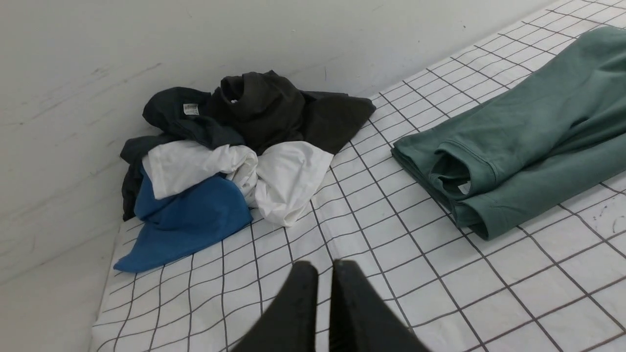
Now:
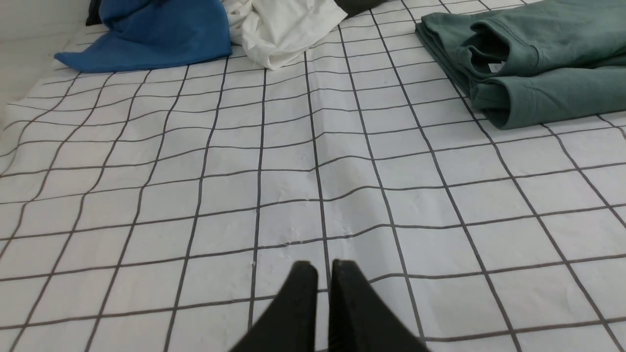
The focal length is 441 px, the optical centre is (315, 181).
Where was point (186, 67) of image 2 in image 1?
[220, 243]
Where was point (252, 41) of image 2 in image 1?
[266, 207]
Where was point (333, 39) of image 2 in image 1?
[329, 181]
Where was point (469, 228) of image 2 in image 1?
[487, 345]
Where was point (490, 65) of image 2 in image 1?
[460, 187]
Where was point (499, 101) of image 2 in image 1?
[476, 219]
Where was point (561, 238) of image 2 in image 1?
[558, 336]
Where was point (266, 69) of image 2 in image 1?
[284, 227]
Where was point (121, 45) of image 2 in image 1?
[161, 237]
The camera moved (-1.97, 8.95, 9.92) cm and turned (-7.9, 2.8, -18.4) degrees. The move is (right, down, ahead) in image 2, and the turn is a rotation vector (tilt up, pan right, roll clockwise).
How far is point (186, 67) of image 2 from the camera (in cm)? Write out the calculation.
Match in image 1: (220, 243)
Lens distortion: small
Corrected for the turn = (220, 243) rotated by (7.9, -2.8, 18.4) degrees = (193, 146)
Shift in y = 146 - 67 = 79 px
Pixels from centre = 146 - 181 = -35 px
Depth = (focal length * move down - pixels from centre * move ahead) / shift = (441 * 8.95 - (-35) * 9.92) / 79 = (3946.95 - (-347.2)) / 79 = 4294.15 / 79 = 54.4 cm
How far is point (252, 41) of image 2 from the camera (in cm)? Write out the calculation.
Match in image 1: (266, 207)
Lens distortion: small
Corrected for the turn = (266, 207) rotated by (7.9, -2.8, 18.4) degrees = (248, 127)
Shift in y = 127 - 41 = 86 px
Pixels from centre = 127 - 181 = -54 px
Depth = (focal length * move down - pixels from centre * move ahead) / shift = (441 * 8.95 - (-54) * 9.92) / 86 = (3946.95 - (-535.68)) / 86 = 4482.63 / 86 = 52.1 cm
